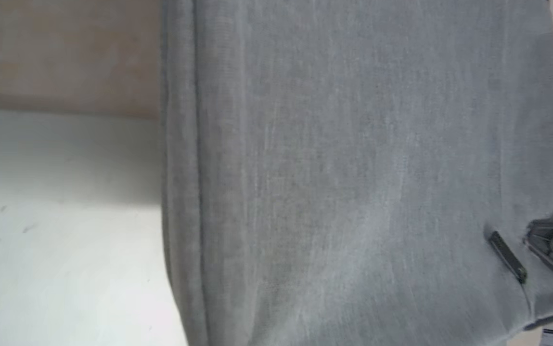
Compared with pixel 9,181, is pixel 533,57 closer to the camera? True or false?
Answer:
false
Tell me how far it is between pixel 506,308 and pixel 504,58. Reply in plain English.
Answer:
About 138 millimetres.
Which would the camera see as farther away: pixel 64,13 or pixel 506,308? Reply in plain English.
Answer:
My answer is pixel 506,308.
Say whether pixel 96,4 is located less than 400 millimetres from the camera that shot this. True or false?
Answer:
true
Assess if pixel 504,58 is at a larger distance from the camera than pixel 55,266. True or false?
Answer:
true
